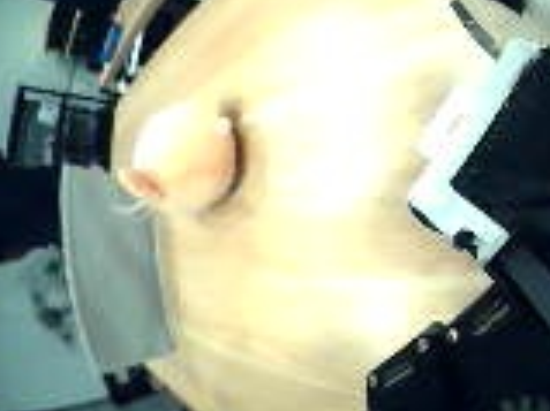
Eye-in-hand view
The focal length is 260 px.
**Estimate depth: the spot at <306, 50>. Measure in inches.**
9

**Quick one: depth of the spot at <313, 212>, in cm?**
22

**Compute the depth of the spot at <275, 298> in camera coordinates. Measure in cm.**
26

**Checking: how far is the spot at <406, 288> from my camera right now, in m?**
0.17

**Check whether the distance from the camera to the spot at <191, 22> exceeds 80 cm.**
No

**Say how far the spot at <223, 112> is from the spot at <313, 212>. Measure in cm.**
18

